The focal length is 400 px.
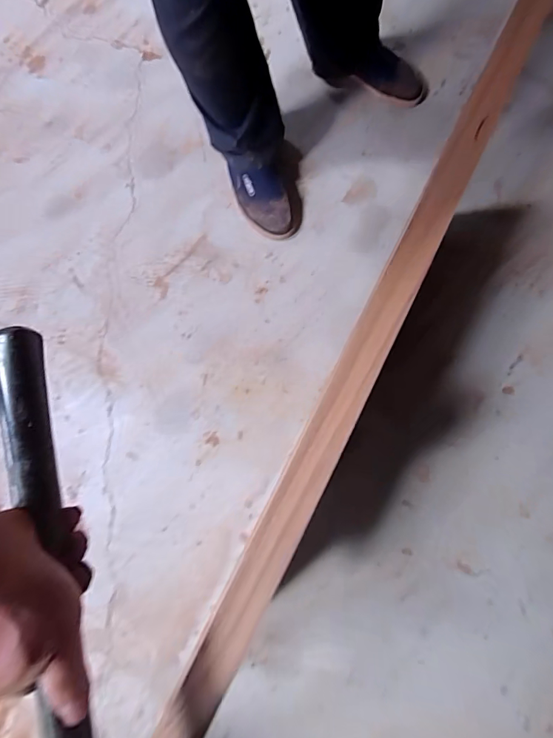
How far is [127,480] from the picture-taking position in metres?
0.78

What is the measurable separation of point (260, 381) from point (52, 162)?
26.12 inches

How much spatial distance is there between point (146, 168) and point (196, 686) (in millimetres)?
824

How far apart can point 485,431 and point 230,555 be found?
0.48 meters

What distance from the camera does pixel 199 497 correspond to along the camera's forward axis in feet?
2.54

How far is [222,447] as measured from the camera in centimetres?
77.0

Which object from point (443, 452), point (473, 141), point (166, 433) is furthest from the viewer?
point (166, 433)

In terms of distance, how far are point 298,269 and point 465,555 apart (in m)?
0.56

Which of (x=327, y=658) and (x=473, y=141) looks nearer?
(x=473, y=141)

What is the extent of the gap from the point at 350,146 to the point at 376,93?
0.422 ft

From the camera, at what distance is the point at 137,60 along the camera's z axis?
815 mm

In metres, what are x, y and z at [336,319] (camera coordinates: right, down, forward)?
(0.117, -0.106, 0.746)

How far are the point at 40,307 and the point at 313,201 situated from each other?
57.5 cm

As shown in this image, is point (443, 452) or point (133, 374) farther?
point (133, 374)

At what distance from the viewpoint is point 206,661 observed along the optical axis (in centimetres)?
39.4

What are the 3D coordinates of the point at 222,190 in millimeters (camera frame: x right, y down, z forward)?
(-113, -387, 789)

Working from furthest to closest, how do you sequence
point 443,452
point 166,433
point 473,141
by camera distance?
point 166,433
point 443,452
point 473,141

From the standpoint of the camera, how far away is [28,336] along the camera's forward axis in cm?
34.9

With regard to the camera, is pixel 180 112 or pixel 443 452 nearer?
pixel 443 452

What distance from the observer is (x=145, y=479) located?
784mm

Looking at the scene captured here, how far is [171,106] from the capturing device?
0.80 metres

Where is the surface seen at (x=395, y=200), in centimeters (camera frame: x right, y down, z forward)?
(24.3, -34.8, 73.3)

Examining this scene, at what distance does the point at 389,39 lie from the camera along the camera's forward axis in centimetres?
75.4
